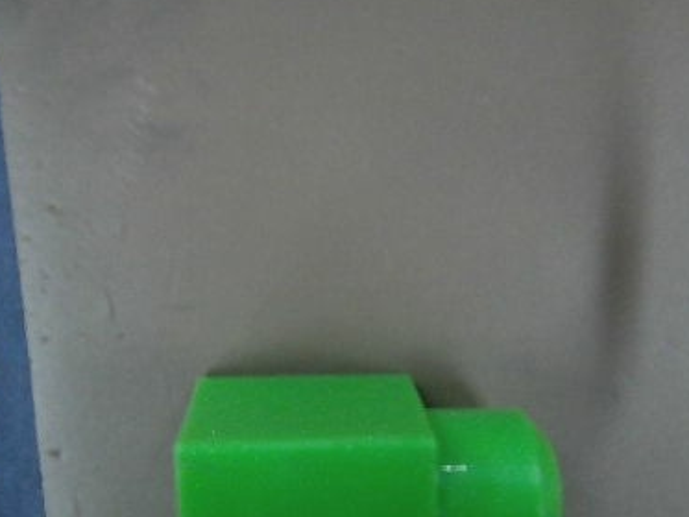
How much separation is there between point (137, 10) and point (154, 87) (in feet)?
0.04

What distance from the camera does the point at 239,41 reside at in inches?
5.52

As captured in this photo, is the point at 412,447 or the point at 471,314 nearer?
the point at 412,447

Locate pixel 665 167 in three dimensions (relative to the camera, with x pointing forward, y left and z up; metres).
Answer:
(0.145, -0.053, 0.015)

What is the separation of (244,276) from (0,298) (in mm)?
43

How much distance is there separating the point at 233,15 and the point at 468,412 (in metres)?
0.08

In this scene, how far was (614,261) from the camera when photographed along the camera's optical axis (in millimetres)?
148

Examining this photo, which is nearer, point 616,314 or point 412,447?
point 412,447

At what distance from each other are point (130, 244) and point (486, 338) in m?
0.06

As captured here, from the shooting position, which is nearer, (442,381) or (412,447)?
(412,447)

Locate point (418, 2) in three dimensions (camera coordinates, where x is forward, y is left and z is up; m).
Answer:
(0.140, -0.012, 0.041)

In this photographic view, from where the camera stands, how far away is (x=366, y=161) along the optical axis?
0.473ft

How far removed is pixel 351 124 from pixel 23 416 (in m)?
0.08

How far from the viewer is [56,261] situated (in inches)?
5.76

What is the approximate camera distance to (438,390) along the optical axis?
0.15 meters

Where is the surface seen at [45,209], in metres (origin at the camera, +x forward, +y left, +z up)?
(0.145, 0.051, 0.008)

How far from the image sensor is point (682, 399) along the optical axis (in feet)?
0.50

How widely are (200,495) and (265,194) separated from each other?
0.05 meters

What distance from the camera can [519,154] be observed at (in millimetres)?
144

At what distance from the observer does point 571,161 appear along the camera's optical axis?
145 mm

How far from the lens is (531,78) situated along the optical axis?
0.14 m
